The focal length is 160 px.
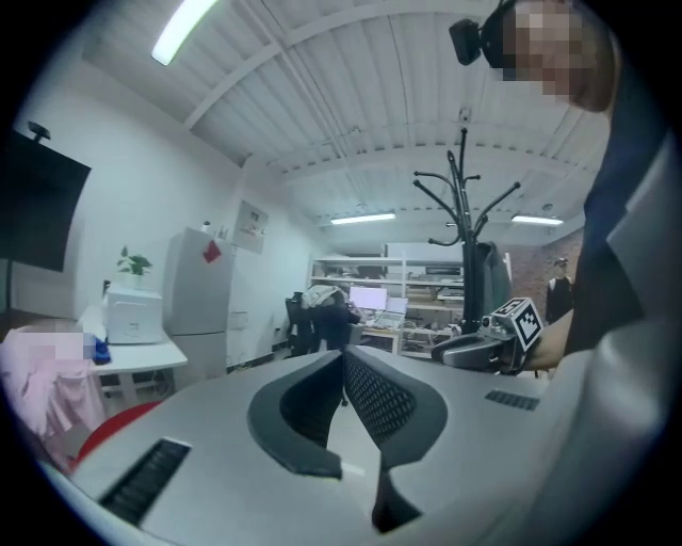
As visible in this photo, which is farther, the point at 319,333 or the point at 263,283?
the point at 263,283

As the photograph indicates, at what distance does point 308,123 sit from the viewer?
1.384m

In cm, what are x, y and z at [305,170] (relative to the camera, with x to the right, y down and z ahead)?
(-55.4, -143.5, 208.1)

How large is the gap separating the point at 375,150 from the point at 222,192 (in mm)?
1960

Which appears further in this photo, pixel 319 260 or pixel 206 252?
pixel 319 260

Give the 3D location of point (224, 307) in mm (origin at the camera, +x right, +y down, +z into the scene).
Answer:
(-1072, 348, 1233)

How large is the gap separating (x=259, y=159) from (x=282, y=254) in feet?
4.843

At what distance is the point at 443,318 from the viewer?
2.610 m

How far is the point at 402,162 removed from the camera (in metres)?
1.674

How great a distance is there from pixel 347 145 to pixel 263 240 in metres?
1.651

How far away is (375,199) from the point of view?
282.7cm

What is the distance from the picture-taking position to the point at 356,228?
12.709ft

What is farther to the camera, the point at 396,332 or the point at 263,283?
the point at 263,283

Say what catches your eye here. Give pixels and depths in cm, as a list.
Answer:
- coat rack (465,208): 44.3 cm

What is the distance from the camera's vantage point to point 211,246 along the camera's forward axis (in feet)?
3.638

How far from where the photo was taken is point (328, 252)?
14.280ft

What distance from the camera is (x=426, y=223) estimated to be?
10.670ft

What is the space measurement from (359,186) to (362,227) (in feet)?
4.608
